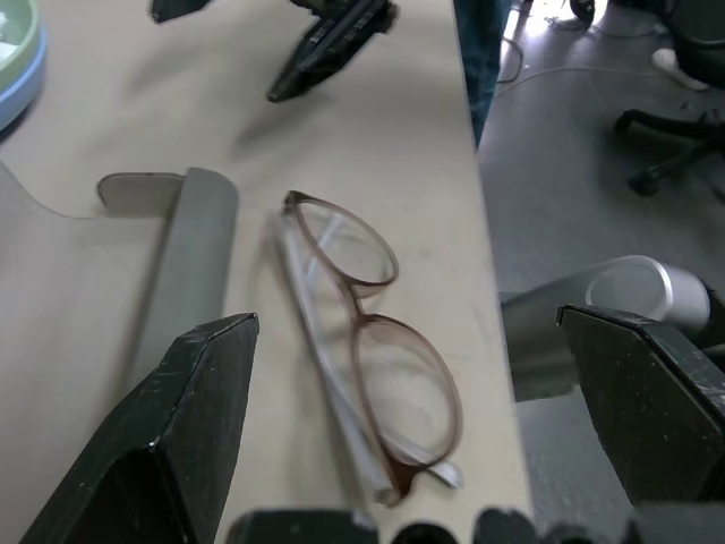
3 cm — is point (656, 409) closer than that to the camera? no
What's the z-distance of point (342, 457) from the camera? 15.0 cm
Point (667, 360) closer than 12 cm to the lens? yes
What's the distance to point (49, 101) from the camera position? 23.9 cm
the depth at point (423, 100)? 27.2 cm
